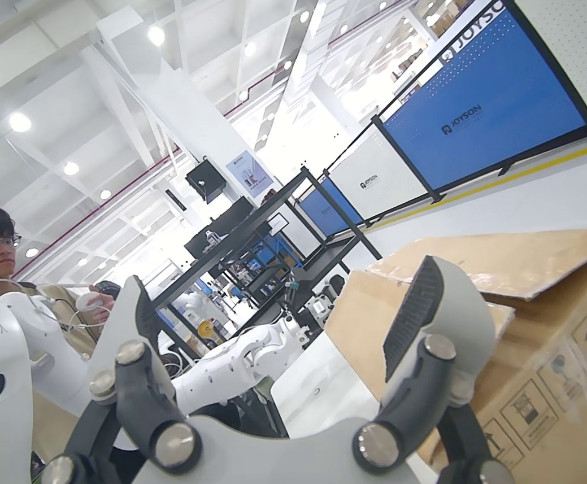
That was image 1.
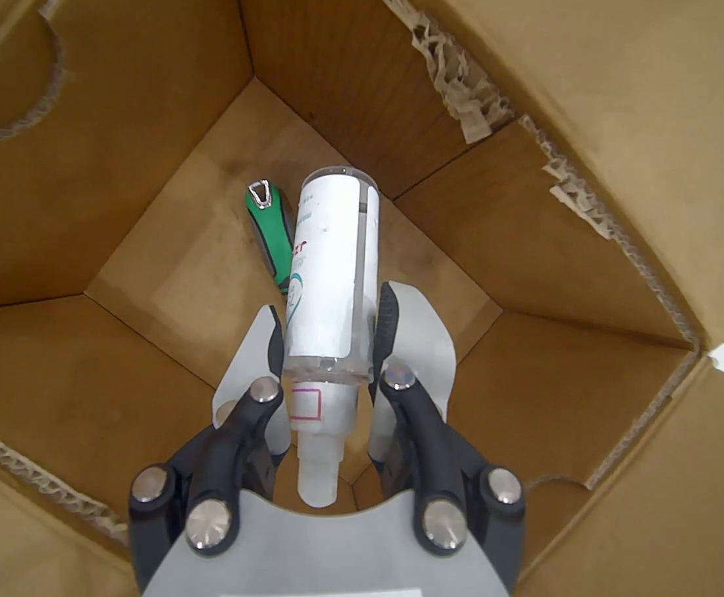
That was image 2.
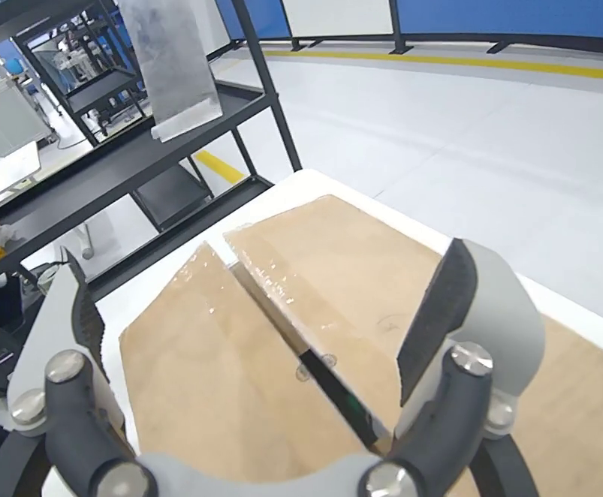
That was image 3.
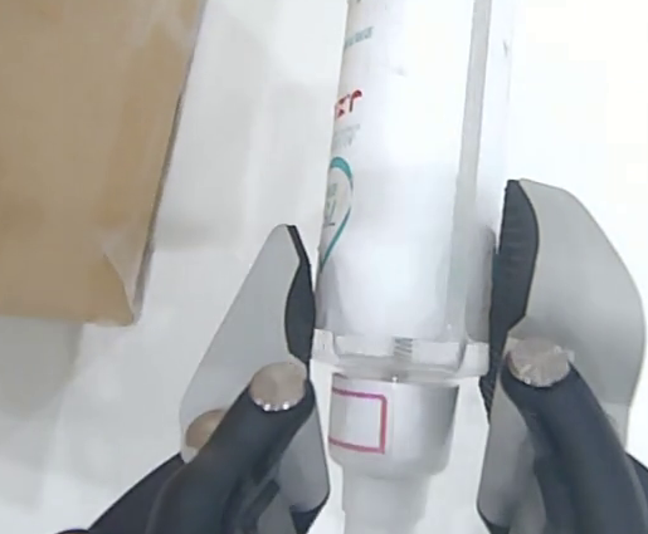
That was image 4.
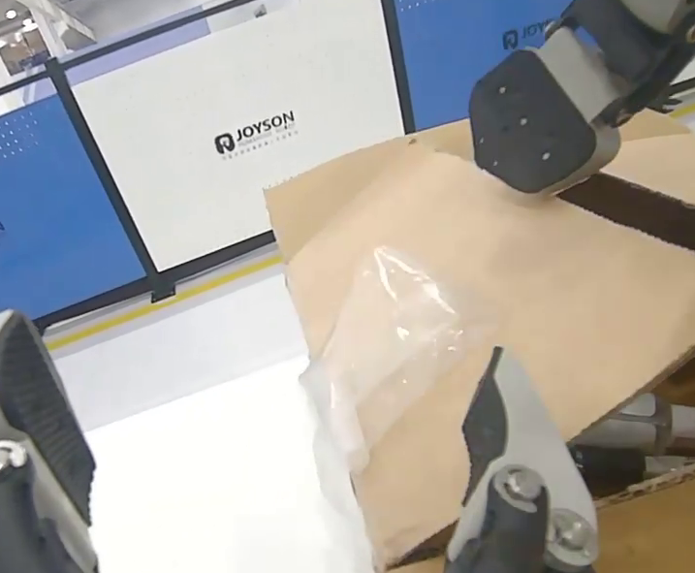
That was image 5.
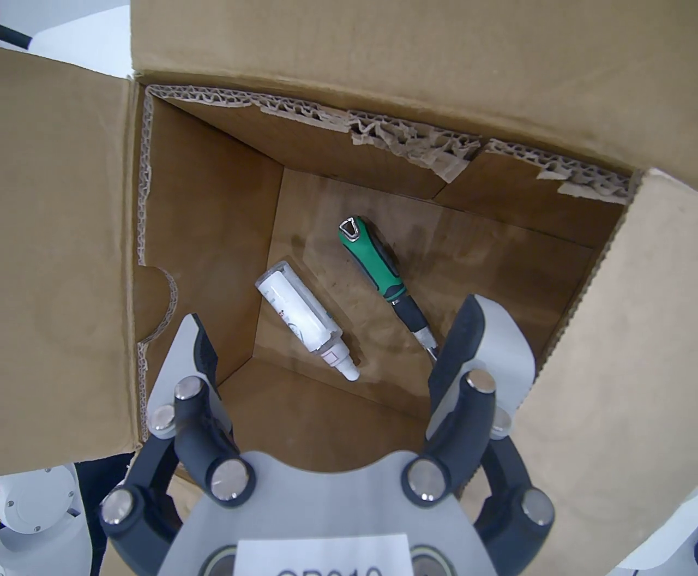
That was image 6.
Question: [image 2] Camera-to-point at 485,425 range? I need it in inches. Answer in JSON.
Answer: {"value_in": 9.5}

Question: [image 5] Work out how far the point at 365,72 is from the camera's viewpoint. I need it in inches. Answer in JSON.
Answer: {"value_in": 93.0}

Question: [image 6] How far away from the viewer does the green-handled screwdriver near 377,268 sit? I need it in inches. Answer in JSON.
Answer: {"value_in": 9.8}

